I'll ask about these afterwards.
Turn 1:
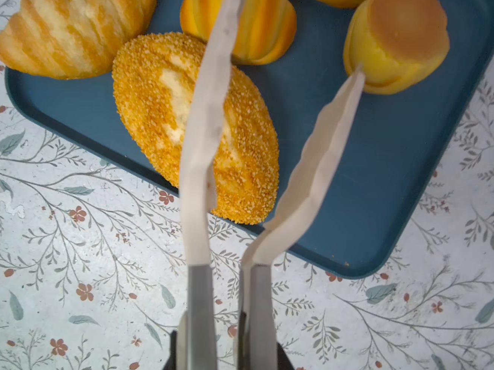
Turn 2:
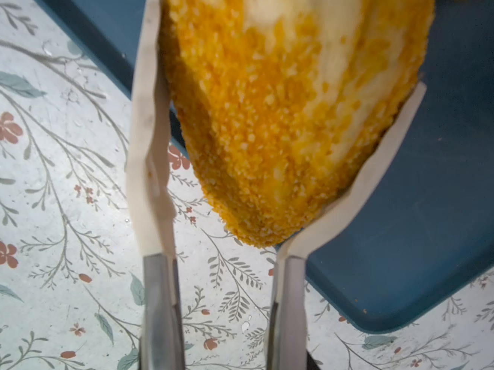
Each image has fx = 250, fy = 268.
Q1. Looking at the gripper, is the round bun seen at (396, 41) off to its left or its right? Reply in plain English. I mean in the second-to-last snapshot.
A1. Aligning the TCP with the round bun seen at (396, 41) requires a shift to the right.

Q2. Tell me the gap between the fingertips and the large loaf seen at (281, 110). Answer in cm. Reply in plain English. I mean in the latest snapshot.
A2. Straight-line range from the fingertips to the large loaf seen at (281, 110): 8.3 centimeters.

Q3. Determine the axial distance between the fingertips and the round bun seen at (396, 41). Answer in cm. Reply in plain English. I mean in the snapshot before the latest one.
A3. Moving straight along its axis, the tool tip reaches the level of the round bun seen at (396, 41) after 13.5 centimeters.

